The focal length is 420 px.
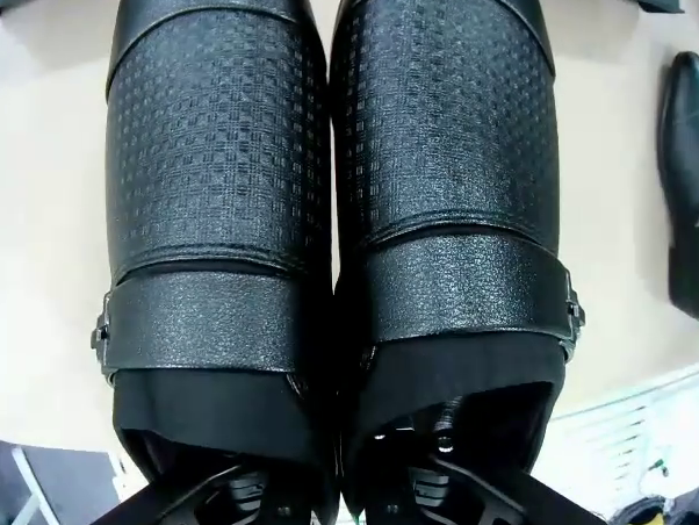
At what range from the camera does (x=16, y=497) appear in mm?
1102

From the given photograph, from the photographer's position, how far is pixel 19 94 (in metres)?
0.246

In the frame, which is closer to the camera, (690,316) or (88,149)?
(88,149)

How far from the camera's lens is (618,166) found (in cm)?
32.2

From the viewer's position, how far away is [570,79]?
0.303 metres

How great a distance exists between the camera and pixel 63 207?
0.270m

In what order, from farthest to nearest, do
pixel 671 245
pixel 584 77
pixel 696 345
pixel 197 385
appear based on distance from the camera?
pixel 696 345, pixel 671 245, pixel 584 77, pixel 197 385

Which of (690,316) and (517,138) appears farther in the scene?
(690,316)

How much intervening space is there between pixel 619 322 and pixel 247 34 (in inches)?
15.88

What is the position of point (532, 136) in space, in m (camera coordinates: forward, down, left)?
(0.105, -0.035, -0.050)

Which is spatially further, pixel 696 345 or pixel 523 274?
pixel 696 345

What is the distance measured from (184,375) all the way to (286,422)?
25 millimetres

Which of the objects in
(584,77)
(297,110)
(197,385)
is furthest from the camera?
(584,77)

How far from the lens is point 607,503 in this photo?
57.9 centimetres

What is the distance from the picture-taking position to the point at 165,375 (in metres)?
0.085

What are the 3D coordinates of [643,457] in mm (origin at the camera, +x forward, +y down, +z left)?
(555, 339, -523)

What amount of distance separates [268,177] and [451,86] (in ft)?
0.168

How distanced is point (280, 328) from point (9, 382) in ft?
1.207

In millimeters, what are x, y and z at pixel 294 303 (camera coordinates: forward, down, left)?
(97, 10, 13)

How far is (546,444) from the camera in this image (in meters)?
0.533

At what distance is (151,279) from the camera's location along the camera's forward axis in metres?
0.091

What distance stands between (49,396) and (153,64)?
33.9 cm

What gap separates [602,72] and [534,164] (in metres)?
0.304
